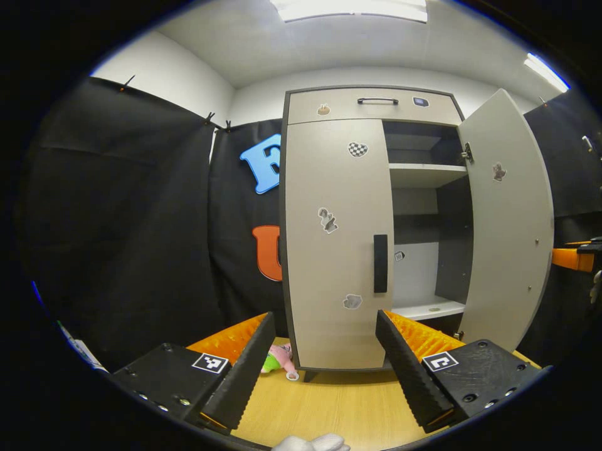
Estimate the camera's range to the surface at (454,281). Measure in millimetres. No need to be exact. Write numbers in words.
=> four hundred eighty millimetres
Checking: how far is the surface at (413,262) from my camera right now (millimetres)? No need to be exact. Write numbers in words.
=> six hundred forty-two millimetres
Is the surface at (432,347) nearer to the point the photo was taken from than the shoe cabinet seen at (369,106)?
=> yes
